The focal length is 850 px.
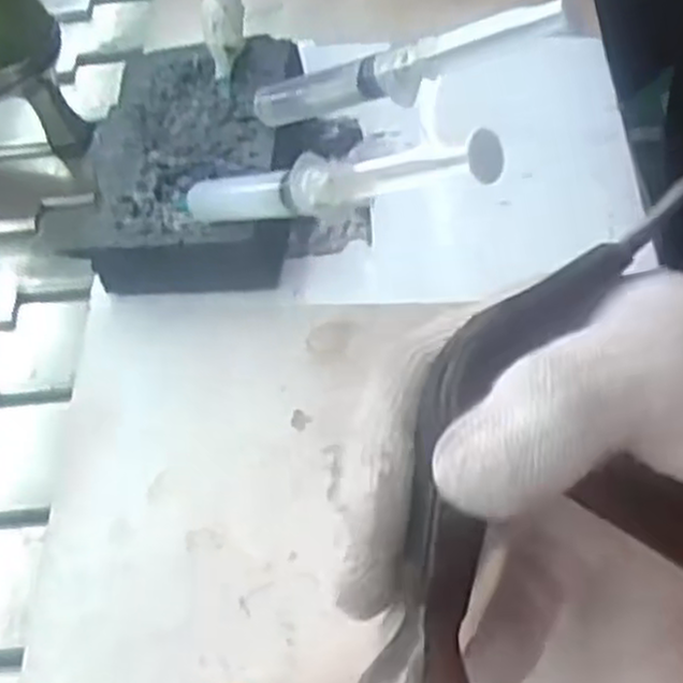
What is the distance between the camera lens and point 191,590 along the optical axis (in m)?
0.31

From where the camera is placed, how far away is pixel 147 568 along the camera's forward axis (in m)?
0.32

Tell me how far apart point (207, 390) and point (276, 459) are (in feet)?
0.14

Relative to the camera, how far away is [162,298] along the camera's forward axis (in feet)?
1.28

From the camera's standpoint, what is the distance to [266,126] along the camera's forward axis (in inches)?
15.18

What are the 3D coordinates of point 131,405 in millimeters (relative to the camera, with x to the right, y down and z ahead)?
(-83, 26, 358)

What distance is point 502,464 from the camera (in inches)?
7.06

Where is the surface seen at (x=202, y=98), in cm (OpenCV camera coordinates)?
(-6.3, -11.2, 41.2)

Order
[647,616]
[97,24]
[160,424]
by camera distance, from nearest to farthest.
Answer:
1. [647,616]
2. [160,424]
3. [97,24]

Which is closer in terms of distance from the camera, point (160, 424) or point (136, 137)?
point (160, 424)

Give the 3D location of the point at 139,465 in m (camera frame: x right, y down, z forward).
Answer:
(-0.077, 0.048, 0.341)

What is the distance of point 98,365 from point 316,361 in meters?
0.09

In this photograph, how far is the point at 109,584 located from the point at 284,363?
0.351ft

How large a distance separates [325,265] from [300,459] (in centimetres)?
9.3

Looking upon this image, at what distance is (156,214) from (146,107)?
0.07 meters

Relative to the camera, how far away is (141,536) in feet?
1.07

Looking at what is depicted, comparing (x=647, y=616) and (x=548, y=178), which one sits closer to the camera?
(x=647, y=616)

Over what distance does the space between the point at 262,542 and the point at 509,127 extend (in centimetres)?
21.3

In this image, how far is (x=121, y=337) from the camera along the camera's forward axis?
381mm

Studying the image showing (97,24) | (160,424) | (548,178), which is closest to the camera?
(160,424)

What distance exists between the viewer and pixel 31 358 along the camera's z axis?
0.45 metres

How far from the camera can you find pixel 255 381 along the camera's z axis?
0.36 m
